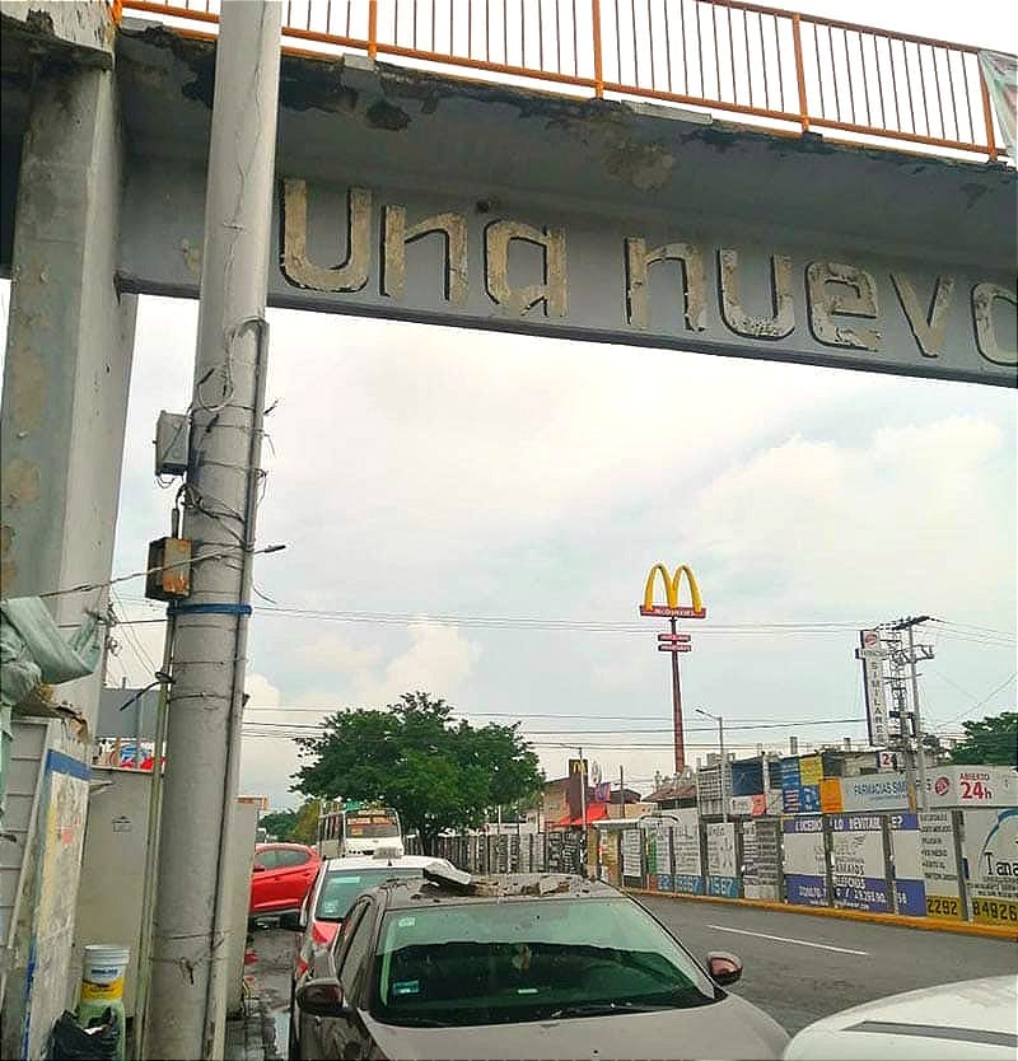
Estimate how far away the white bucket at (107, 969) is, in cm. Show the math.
Edges: (104, 944), (104, 1001)
Physical size ≈ 33.1 cm
Size in pixels = 1001 - 944 = 57 px
Focal length ≈ 1110 px
Distance = focal length * physical size / size in pixels = 1110 * 33.1 / 57 = 644.6 cm
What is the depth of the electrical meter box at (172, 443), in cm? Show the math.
Edges: (174, 412), (170, 476)
Physical size ≈ 29.6 cm
Size in pixels = sqrt((174 - 170)^2 + (476 - 412)^2) = 64 px
Distance = focal length * physical size / size in pixels = 1110 * 29.6 / 64 = 513.4 cm
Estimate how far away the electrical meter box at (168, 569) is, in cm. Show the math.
Edges: (168, 536), (168, 602)
Physical size ≈ 28.7 cm
Size in pixels = 602 - 536 = 66 px
Distance = focal length * physical size / size in pixels = 1110 * 28.7 / 66 = 482.7 cm
